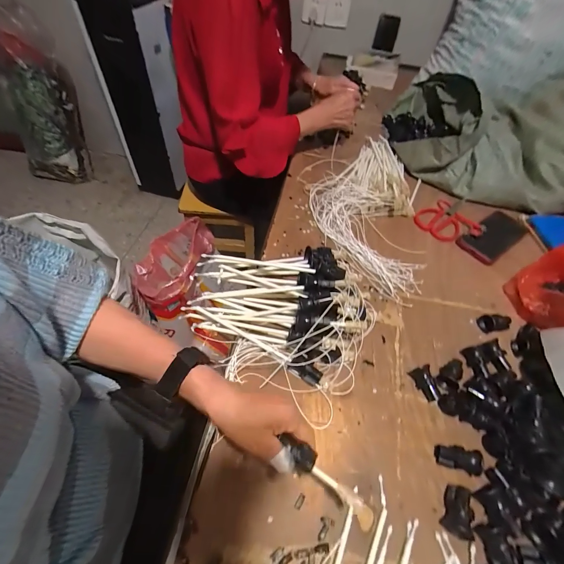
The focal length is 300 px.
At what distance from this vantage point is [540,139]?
0.648m

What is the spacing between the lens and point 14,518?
187 millimetres

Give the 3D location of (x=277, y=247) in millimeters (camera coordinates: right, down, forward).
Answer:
(-9, -65, 559)

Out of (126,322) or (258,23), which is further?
(258,23)

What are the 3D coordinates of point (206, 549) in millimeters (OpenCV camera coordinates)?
(-76, 269, 298)

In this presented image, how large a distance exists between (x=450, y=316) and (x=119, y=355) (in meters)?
0.494

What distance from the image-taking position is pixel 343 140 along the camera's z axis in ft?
2.676

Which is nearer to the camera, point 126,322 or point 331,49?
point 126,322

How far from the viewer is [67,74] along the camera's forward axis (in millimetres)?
1330

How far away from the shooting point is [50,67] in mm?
1266

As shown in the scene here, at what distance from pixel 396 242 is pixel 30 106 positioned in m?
1.617

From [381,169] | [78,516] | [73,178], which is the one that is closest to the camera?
[78,516]

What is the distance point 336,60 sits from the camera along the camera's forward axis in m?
1.172

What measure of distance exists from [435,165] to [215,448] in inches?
28.16

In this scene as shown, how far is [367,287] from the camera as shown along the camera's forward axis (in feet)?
1.700

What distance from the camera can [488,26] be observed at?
0.843 m

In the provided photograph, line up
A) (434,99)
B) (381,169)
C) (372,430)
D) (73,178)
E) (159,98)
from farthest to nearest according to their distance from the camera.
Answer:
1. (73,178)
2. (159,98)
3. (434,99)
4. (381,169)
5. (372,430)

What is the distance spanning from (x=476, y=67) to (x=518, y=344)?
839 millimetres

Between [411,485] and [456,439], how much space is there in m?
0.089

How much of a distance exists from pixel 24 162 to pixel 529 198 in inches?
85.63

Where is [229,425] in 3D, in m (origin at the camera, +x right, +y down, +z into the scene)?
(-0.050, 0.136, 0.281)

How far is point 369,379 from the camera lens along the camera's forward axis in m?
0.423
